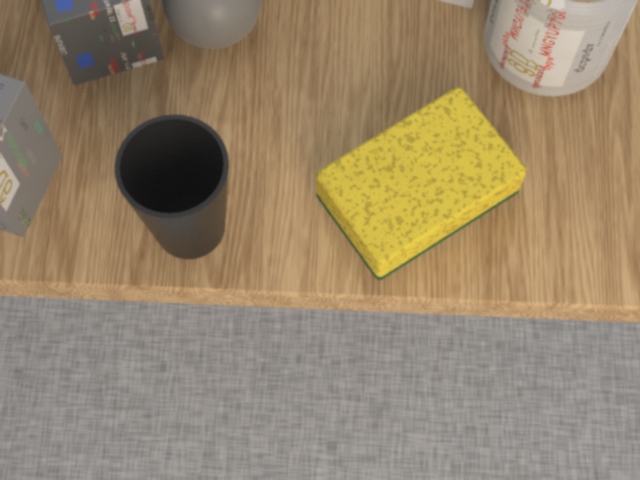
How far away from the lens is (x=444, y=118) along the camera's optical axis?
70.7 centimetres

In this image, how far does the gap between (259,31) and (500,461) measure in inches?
29.39

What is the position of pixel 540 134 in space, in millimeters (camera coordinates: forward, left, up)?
(740, -149, 71)

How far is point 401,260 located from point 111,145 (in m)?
0.212

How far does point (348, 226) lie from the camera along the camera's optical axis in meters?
0.690

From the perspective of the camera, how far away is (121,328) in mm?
1394

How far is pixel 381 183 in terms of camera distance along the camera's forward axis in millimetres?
690

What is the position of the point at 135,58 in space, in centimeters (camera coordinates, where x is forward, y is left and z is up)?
(74.9, 12.6, 12.4)

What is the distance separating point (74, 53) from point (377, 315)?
2.467 feet

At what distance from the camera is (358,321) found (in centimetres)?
139.7

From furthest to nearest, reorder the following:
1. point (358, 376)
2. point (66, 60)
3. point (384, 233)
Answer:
point (358, 376) > point (66, 60) > point (384, 233)

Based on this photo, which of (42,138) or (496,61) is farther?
(496,61)

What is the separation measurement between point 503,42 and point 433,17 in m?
0.073

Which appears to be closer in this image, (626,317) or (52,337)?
(626,317)

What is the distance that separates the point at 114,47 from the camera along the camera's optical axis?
0.728 meters

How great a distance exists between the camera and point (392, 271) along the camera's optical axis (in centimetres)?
70.0

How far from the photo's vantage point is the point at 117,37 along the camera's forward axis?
28.31 inches
